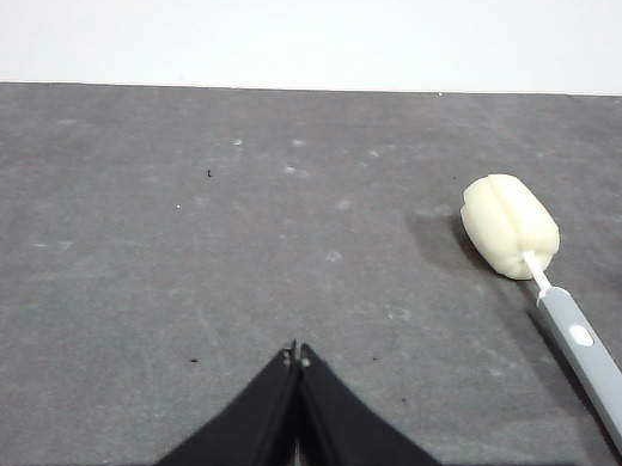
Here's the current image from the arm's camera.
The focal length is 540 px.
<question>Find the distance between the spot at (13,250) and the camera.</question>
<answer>Approximately 14.6 inches</answer>
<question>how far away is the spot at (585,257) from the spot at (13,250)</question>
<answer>Approximately 16.4 inches</answer>
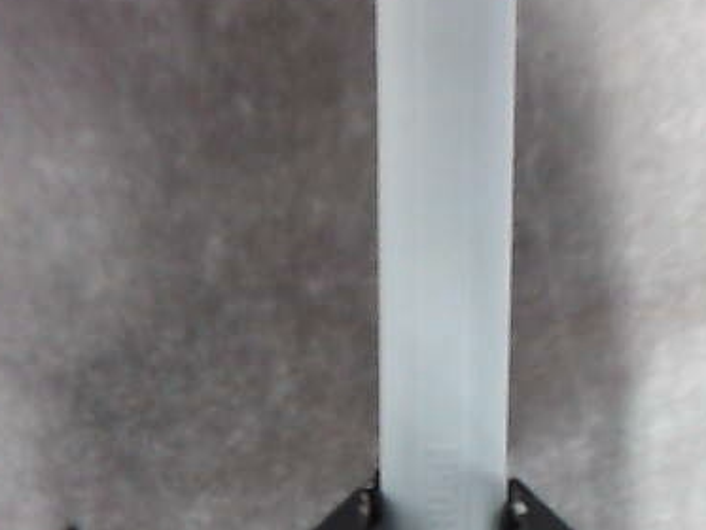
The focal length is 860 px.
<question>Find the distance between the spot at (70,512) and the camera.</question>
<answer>Approximately 5.2 inches</answer>
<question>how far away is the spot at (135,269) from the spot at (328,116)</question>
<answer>Approximately 1.6 inches</answer>
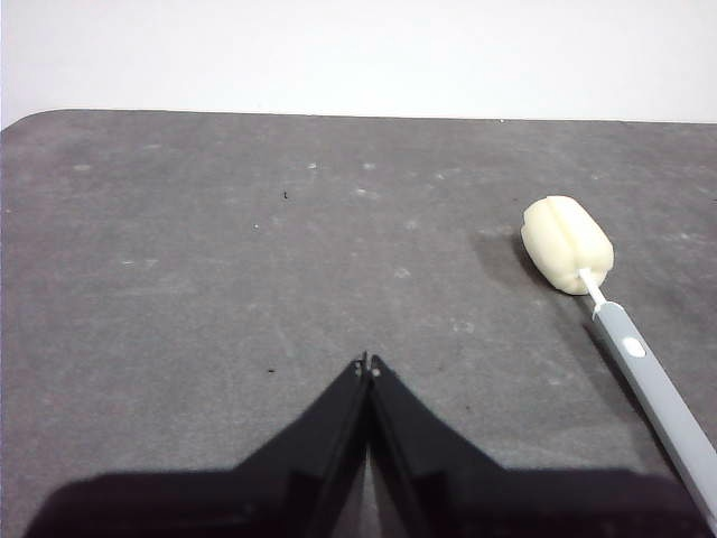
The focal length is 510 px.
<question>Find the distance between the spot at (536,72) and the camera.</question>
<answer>Approximately 28.8 inches</answer>
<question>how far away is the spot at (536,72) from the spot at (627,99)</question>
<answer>Approximately 6.2 inches</answer>
